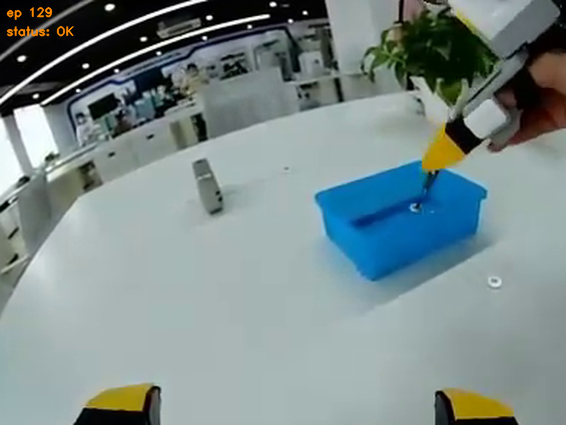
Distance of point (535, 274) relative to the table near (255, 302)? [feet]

~1.0 ft

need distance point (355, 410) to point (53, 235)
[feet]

~2.9 ft

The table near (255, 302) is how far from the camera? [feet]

~1.0 ft

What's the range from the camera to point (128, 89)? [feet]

~15.6 ft

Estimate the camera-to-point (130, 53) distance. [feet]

~15.0 ft

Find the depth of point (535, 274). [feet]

~0.7 ft

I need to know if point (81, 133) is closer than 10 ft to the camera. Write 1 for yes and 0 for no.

0

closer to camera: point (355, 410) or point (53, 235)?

Point (355, 410)

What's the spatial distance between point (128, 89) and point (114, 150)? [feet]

~10.4 ft

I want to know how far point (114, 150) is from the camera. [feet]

~7.9 ft

